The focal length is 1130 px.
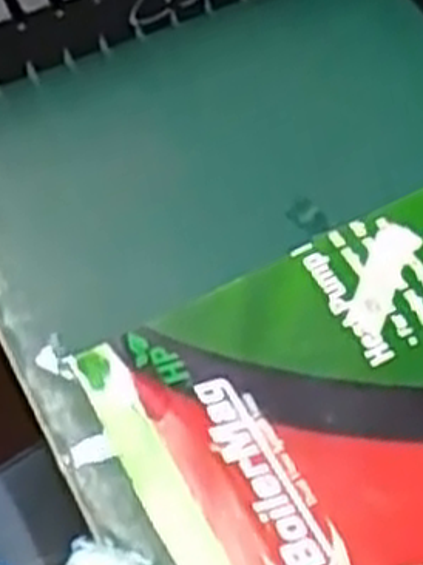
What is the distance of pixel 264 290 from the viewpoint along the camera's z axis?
38.2 centimetres

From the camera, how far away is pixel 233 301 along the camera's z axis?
38.2 cm

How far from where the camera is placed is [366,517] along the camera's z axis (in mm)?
335

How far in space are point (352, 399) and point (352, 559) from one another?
5.2 centimetres

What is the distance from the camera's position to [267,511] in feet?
1.12

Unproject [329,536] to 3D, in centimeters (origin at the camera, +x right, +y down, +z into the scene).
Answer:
(3.4, 7.2, 33.5)

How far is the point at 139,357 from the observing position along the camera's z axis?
37.1 cm

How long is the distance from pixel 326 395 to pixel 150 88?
0.15 meters

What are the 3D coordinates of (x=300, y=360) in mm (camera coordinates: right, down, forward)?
(29, 25, 367)

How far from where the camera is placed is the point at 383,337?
0.37 meters

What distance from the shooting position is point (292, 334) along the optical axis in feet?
1.22

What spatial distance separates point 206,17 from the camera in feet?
1.51

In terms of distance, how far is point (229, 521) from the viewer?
0.34m

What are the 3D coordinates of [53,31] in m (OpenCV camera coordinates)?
(-0.061, -0.096, 0.430)

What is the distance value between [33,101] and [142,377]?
136 mm

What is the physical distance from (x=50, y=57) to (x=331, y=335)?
0.16 meters
